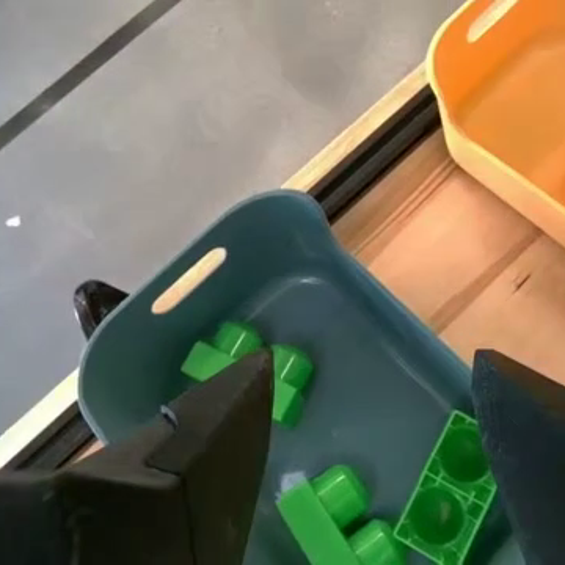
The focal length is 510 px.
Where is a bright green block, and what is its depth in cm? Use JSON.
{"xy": [451, 499], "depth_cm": 23.6}
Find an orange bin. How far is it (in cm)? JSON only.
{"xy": [539, 61], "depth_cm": 32.8}
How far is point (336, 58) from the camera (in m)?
1.38
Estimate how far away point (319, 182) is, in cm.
31.7
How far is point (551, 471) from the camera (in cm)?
7.6
